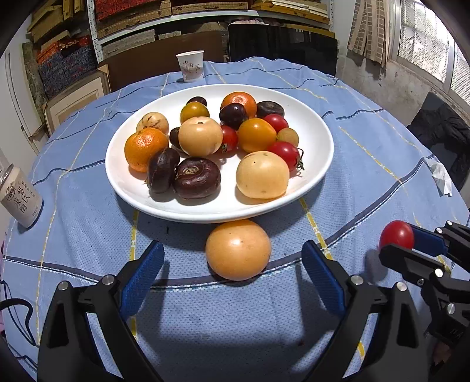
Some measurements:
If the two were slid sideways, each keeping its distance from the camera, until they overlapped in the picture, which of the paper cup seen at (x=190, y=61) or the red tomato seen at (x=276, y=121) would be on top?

the red tomato

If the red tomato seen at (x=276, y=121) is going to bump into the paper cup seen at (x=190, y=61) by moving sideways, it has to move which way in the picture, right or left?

left

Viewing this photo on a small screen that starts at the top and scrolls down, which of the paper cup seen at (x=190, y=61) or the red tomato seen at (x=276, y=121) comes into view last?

the red tomato

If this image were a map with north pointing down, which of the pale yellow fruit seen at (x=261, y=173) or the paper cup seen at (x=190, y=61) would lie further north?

the pale yellow fruit

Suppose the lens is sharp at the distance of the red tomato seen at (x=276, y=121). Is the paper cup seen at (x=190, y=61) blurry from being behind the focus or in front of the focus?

behind the focus

